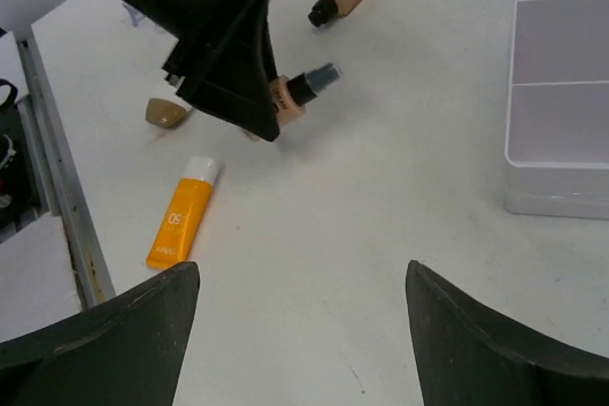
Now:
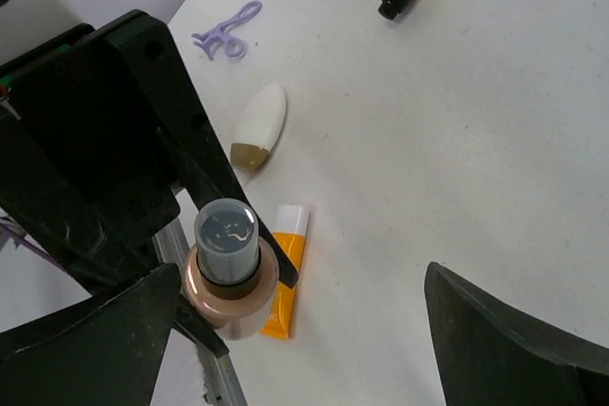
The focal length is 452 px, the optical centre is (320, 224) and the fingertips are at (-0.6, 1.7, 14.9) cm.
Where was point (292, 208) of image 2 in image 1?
[203, 160]
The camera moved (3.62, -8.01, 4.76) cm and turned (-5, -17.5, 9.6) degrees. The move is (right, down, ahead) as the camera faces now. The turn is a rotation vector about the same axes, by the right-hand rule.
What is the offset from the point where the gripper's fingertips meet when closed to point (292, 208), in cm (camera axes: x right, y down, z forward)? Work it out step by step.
Match in image 1: (203, 160)
Lens distortion: small
Corrected for the turn = (203, 160) rotated by (5, 17.5, -9.6) degrees = (330, 131)
Disparity in y = 131 - 208 = -77 px
Pixels from centre = 131 - 224 = -93 px
Depth = (focal length * move down - pixels from centre * move ahead) / disparity = (452 * (-8.01) - (-93) * 4.76) / (-77) = (-3620.52 - (-442.68)) / (-77) = -3177.84 / (-77) = 41.3 cm
Right of the camera = (x - centre x) * depth / focal length = (292 - 320) * 41.3 / 452 = -2.6 cm
Down from the camera = (y - centre y) * depth / focal length = (208 - 224) * 41.3 / 452 = -1.5 cm
Offset = (right, down, depth) - fingertips = (-2.6, -1.5, 41.3) - (-0.6, 1.7, 14.9) = (-2.0, -3.2, 26.4) cm
Between the fingers? no
